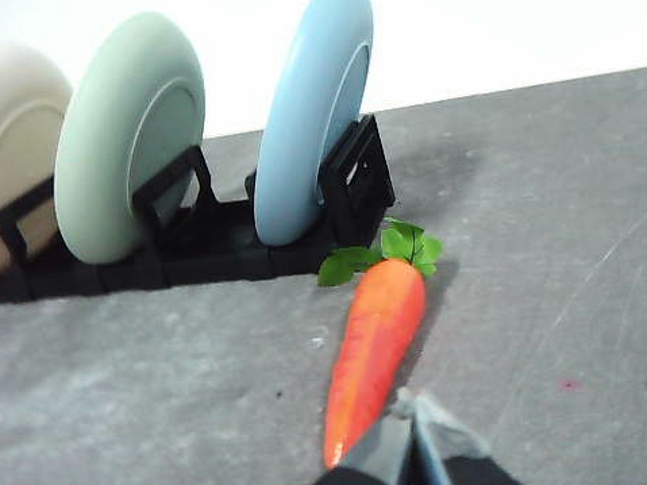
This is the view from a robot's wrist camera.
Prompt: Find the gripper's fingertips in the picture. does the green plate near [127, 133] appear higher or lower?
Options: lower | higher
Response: higher

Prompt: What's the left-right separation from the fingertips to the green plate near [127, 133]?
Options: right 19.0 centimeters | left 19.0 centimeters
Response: left 19.0 centimeters

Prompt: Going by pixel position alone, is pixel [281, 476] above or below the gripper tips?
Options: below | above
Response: below

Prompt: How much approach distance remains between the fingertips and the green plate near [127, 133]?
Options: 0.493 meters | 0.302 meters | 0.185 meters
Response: 0.302 meters

